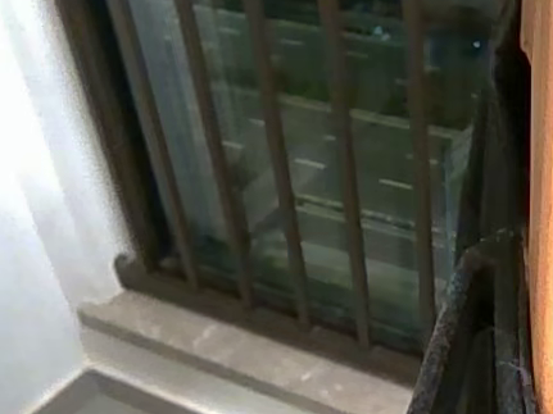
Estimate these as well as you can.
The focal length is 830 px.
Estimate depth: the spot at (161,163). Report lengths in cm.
Estimated at 157 centimeters.
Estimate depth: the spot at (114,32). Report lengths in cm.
Estimated at 154 centimeters.
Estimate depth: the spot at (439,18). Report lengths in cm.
Estimated at 105 centimeters.
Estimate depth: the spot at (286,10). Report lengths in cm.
Estimated at 121 centimeters.
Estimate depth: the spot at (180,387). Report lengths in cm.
Estimated at 179 centimeters.
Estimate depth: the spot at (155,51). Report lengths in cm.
Estimated at 145 centimeters.
